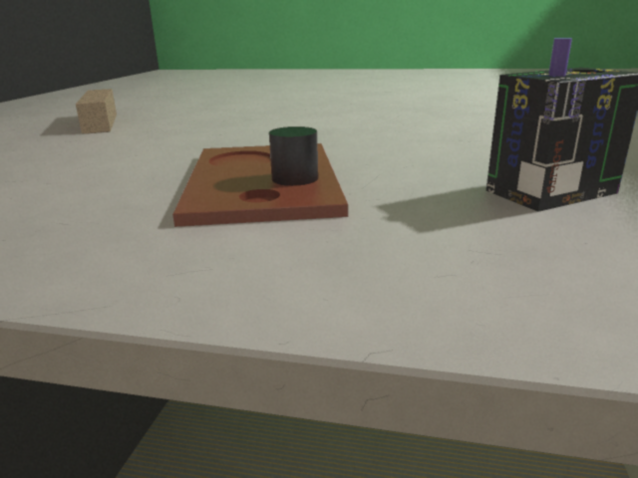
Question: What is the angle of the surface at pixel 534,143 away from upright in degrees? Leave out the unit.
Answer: 0

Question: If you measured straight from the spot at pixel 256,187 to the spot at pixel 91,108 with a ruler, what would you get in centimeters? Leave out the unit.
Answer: 30.3

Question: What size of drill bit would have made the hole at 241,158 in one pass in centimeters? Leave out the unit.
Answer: 5.2

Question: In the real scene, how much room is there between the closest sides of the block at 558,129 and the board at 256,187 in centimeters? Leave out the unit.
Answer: 10.0

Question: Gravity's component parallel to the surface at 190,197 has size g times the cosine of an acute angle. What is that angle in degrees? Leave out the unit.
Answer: 90

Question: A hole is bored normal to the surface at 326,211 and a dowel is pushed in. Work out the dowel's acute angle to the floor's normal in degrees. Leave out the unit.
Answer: 90

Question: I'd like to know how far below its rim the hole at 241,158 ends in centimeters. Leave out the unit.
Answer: 0.3

